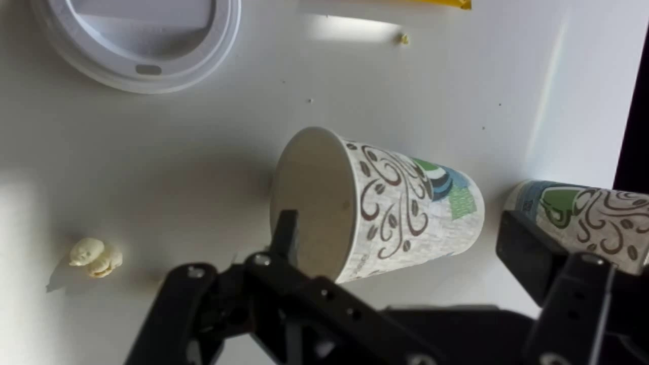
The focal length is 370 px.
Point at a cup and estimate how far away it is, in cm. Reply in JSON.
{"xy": [391, 207], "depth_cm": 16.5}
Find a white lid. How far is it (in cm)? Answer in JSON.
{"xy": [147, 44], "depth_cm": 17.5}
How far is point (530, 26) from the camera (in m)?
0.286
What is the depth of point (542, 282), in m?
0.128
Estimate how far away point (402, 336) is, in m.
0.075
